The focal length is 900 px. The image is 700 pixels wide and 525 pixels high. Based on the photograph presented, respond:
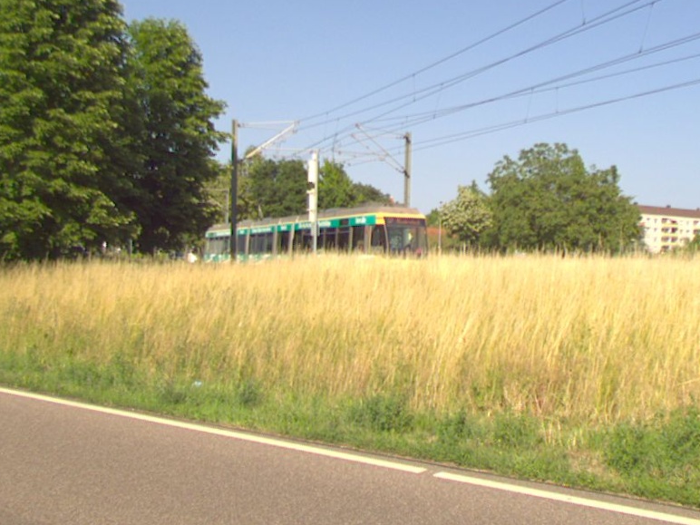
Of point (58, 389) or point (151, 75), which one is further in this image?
point (151, 75)

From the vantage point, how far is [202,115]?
113 ft

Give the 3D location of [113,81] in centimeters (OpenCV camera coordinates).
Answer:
(-724, -541, 2756)

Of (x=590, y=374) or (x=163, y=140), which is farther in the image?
(x=163, y=140)

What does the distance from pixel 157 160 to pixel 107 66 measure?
596 cm

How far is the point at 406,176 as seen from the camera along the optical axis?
44447 millimetres

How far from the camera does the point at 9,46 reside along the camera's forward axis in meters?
25.2

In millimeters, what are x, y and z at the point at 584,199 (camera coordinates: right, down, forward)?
(19983, -5213, 76911)

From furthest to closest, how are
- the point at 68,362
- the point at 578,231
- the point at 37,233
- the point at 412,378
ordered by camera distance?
the point at 578,231
the point at 37,233
the point at 68,362
the point at 412,378

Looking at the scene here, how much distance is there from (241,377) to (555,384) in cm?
379

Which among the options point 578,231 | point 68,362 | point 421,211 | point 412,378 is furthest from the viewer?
point 578,231

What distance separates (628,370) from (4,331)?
10.0 metres

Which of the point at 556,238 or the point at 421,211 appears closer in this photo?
the point at 421,211

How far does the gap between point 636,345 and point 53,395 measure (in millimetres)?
6120

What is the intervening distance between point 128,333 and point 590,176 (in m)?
69.9

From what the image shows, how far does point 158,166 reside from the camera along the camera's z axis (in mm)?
33439

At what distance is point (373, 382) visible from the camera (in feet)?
30.7

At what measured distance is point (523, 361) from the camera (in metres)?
8.92

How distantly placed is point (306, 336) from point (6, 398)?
359 cm

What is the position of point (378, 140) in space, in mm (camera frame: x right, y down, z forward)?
(1402, -5863, 44401)

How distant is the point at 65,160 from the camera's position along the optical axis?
85.2ft

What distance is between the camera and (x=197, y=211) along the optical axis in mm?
33085

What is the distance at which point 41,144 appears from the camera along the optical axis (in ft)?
85.0
